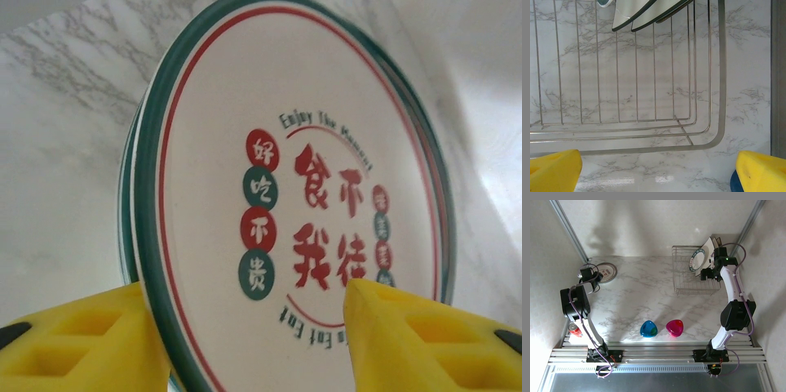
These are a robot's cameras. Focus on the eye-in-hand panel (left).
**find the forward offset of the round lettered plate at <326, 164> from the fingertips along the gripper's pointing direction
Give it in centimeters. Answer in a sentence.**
The fingertips would come level with the round lettered plate at <326, 164> after a forward move of 7.1 cm.

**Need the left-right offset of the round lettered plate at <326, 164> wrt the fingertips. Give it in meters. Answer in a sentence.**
The side-to-side move that centers the gripper on the round lettered plate at <326, 164> is 0.029 m to the right.

